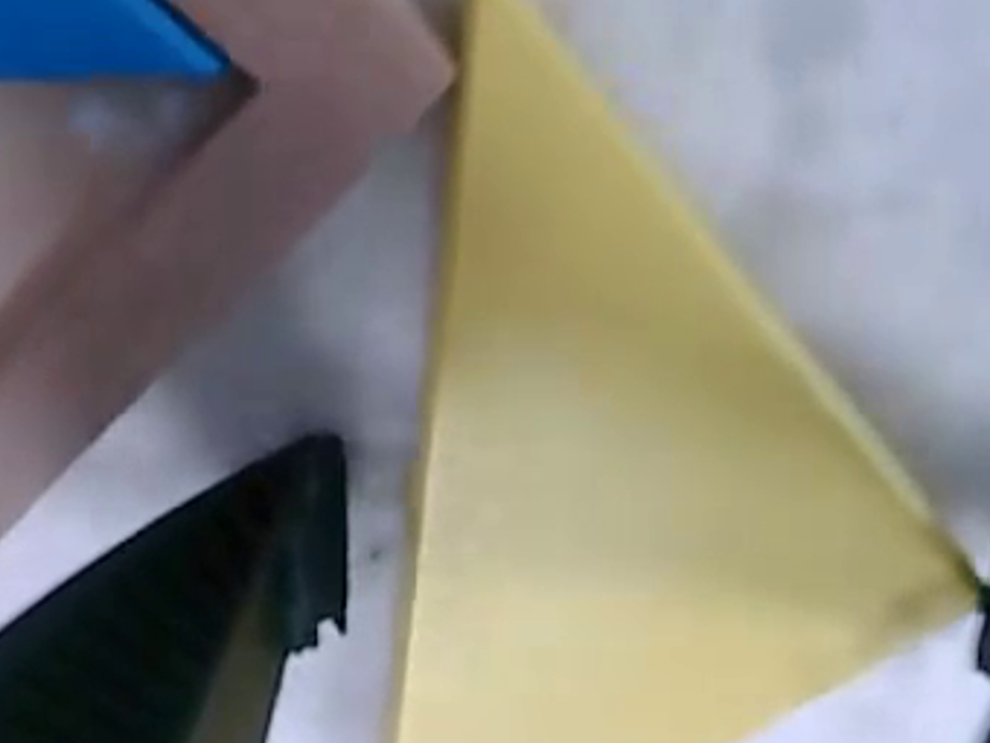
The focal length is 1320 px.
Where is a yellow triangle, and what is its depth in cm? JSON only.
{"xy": [671, 537], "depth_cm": 12.9}
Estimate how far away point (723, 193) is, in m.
0.122
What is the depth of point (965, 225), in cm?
12.5
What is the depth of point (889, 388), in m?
0.130
